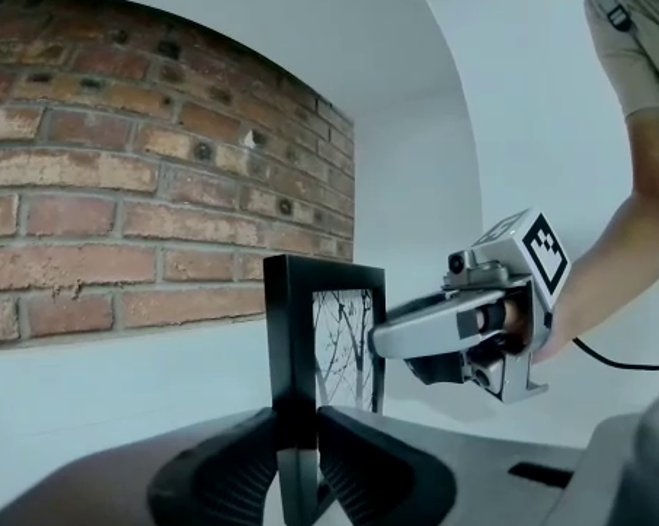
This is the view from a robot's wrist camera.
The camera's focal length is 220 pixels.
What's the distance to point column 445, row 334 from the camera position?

13.6 cm.

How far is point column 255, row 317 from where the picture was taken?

36.7 cm.

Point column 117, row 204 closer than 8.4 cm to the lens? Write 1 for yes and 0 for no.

0

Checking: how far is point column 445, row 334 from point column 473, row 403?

33.4 cm.

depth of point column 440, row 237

37.4 cm.

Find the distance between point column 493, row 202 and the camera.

32.3 cm.

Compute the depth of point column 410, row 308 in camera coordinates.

21.0 cm.

